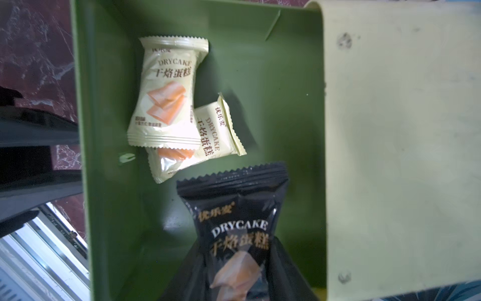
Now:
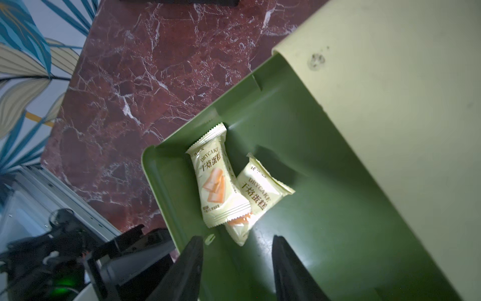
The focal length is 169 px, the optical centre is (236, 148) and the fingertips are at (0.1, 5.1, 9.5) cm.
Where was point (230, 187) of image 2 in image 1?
[187, 113]
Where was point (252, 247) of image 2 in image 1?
[171, 189]
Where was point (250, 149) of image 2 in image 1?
[222, 90]
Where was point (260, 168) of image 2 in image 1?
[224, 114]
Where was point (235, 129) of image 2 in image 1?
[217, 58]
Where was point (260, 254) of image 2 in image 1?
[175, 199]
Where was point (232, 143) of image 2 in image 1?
[206, 69]
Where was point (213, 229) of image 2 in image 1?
[134, 148]
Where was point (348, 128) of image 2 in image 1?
[333, 117]
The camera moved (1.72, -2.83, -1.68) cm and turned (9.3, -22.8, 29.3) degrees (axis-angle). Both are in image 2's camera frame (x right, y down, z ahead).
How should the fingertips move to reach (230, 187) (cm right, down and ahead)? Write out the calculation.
Match in image 1: (187, 113)
Lens distortion: small, but non-square pixels can throw off triangulation
Estimated depth ≈ 15.4 cm
Right of the camera ≈ -0.5 cm
Down from the camera ≈ 3.4 cm
From the fingertips = (right, down, depth) - fingertips = (-0.5, 3.4, 15.4) - (0.1, 5.1, 9.5) = (-0.6, -1.7, 5.9) cm
Is that point where the fingertips would close? no
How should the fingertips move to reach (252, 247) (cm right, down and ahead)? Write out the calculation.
Match in image 1: (171, 189)
Lens distortion: small, but non-square pixels can throw off triangulation
Estimated depth ≈ 17.8 cm
Right of the camera ≈ 1.7 cm
Down from the camera ≈ 9.7 cm
From the fingertips = (right, down, depth) - fingertips = (1.7, 9.7, 17.8) - (0.1, 5.1, 9.5) = (1.6, 4.6, 8.3) cm
Is that point where the fingertips would close? no
